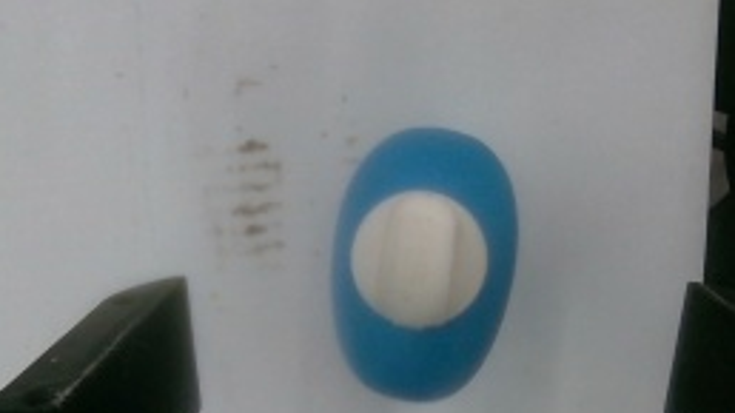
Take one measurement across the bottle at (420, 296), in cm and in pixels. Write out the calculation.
Physical size ≈ 7.7 cm
Opposite edges: (410, 396), (437, 130)
Size in pixels = √((437 - 410)² + (396 - 130)²) = 267 px
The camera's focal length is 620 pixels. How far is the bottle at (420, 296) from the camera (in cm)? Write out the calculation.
Depth = focal length · physical size / size in pixels = 620 · 7.7 / 267 = 17.9 cm
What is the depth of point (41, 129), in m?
0.352
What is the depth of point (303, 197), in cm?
34.0
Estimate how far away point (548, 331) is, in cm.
33.5
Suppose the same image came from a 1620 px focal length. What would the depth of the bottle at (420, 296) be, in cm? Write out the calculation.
Depth = focal length · physical size / size in pixels = 1620 · 7.7 / 267 = 46.7 cm
